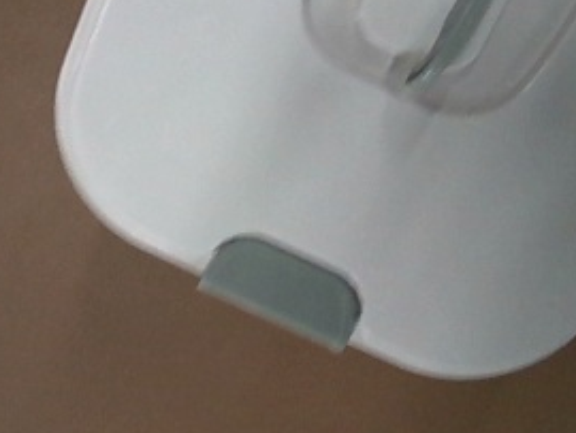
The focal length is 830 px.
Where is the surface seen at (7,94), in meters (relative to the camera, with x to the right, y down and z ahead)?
(-0.145, -0.063, 0.411)

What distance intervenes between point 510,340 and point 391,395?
148 mm

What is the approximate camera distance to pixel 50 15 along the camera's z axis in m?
0.402

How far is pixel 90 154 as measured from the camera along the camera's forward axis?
302 mm

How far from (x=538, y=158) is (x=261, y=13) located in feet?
0.383

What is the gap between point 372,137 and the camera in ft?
1.001

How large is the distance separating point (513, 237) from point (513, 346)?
0.042 m

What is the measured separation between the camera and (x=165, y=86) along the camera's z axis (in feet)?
0.975

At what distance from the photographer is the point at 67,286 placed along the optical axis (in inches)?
17.29

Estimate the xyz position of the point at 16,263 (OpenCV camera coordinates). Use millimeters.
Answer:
(-147, 25, 434)

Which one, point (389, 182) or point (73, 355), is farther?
point (73, 355)

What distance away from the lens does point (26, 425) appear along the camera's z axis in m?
0.459

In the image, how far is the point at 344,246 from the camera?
0.314m

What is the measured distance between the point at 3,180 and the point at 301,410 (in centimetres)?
20.5

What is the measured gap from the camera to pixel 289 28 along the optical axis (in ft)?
0.965

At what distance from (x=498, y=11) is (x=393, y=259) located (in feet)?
0.326

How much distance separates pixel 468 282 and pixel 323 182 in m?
0.066

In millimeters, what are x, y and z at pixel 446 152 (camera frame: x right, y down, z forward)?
(57, -24, 309)

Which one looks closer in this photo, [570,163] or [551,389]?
[570,163]

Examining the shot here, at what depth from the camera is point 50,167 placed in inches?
16.63
